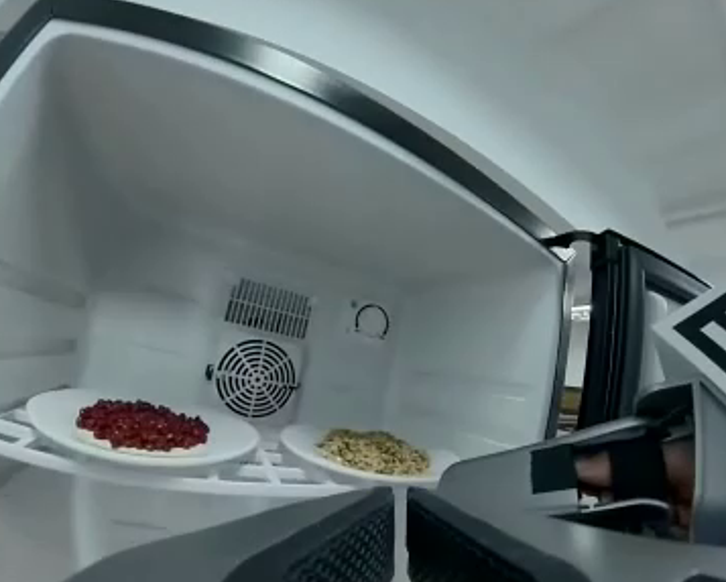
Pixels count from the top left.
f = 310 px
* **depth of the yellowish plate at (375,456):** 20.1cm
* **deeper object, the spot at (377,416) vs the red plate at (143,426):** the spot at (377,416)
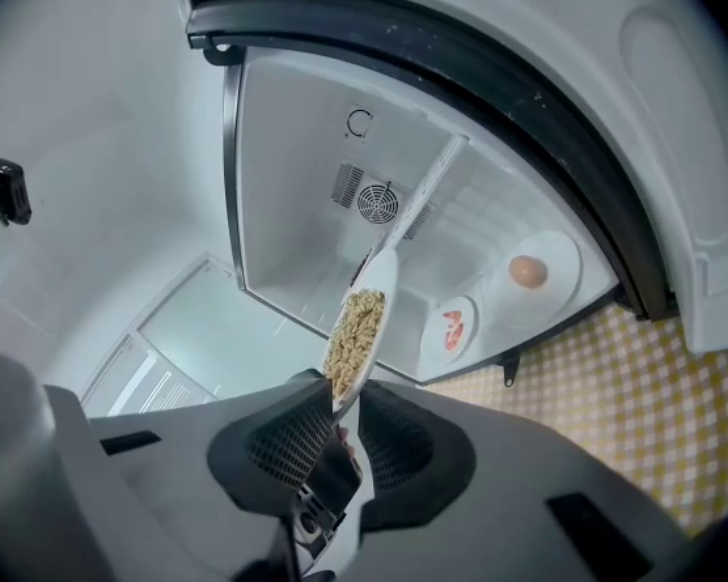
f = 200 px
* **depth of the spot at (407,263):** 45.9cm
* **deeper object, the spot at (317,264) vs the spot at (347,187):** the spot at (317,264)
